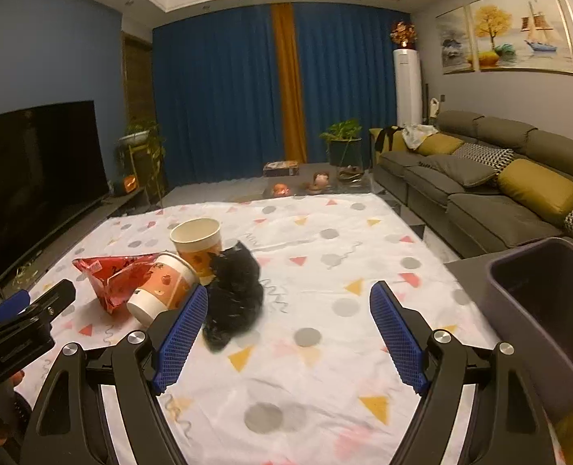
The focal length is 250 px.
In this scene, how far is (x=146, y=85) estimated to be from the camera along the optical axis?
8.120 ft

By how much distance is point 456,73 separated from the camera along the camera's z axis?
1.900m

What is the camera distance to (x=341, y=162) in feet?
4.233

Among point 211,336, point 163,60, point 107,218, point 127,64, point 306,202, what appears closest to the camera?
point 211,336

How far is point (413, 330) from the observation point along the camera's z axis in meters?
0.074

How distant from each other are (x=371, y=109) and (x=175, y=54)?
109.79 inches

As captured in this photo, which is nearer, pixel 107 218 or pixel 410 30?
pixel 107 218

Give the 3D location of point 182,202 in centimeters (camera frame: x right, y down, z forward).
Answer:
(-119.7, -34.1, 268.7)

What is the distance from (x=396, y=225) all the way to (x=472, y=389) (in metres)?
0.343

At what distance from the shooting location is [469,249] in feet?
3.753

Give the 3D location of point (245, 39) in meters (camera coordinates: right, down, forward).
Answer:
(-0.534, -2.467, 2.477)

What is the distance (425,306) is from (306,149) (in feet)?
10.259

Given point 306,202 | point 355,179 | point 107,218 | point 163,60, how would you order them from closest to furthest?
point 306,202 → point 355,179 → point 107,218 → point 163,60

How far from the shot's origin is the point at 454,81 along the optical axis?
6.503ft

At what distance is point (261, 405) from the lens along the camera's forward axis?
17.9 cm

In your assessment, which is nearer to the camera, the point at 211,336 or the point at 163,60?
the point at 211,336

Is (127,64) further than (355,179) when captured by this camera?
Yes

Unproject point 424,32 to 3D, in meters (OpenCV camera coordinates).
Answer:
(1.844, -2.634, 2.137)

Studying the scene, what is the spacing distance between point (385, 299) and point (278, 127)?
127.22 inches

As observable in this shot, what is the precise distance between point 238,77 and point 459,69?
8.819 ft

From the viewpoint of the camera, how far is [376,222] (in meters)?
0.467

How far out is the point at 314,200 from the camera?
59.0 centimetres

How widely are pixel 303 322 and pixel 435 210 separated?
1.616m
